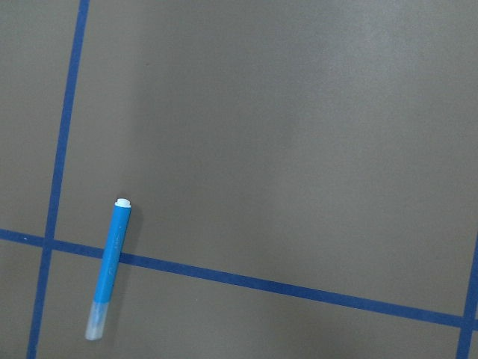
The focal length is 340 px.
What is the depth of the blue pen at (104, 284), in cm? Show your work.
Physical span ≈ 13.8 cm
Endpoints: (92, 339), (124, 199)
Span in the image = √((124 - 92)² + (339 - 199)²) = 144 px
Depth = focal length × physical span / span in the image = 340 × 13.8 / 144 = 32.6 cm
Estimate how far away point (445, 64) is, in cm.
30.3
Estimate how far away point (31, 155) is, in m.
0.34
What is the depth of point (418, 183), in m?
0.30
